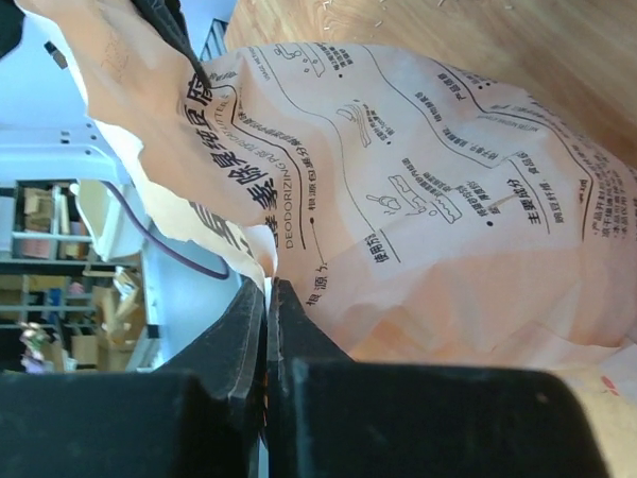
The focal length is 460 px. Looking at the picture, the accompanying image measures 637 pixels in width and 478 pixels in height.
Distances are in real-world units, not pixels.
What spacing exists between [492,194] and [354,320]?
7.0 centimetres

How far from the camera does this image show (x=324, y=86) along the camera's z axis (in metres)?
0.207

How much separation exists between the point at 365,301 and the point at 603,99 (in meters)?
0.174

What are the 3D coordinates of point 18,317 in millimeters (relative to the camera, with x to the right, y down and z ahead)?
(-2691, 705, 3798)

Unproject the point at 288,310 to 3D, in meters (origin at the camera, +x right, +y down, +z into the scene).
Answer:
(-0.008, 0.017, 0.110)

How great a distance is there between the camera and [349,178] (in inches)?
6.99

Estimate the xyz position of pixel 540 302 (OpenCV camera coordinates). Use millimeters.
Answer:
(76, 22, 166)

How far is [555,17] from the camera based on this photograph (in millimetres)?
258

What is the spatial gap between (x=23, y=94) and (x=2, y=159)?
359 mm

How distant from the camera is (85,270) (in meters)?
3.756

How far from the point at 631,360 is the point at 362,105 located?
0.149 metres

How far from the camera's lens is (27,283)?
3.841 metres

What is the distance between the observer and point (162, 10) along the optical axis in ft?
0.640

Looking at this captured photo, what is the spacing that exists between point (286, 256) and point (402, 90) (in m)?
0.108

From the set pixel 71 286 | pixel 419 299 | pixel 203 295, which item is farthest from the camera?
pixel 71 286

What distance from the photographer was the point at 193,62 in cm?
19.4

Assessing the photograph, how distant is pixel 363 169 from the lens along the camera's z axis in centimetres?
18.2

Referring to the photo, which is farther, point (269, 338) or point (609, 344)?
point (609, 344)

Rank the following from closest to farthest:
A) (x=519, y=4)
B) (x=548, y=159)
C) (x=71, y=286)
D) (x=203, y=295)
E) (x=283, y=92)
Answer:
(x=548, y=159), (x=283, y=92), (x=519, y=4), (x=203, y=295), (x=71, y=286)

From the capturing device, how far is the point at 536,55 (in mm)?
265

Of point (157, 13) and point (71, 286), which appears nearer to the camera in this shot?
point (157, 13)

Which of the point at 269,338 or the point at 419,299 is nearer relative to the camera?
the point at 269,338

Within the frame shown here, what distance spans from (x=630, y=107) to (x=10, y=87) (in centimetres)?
83.0
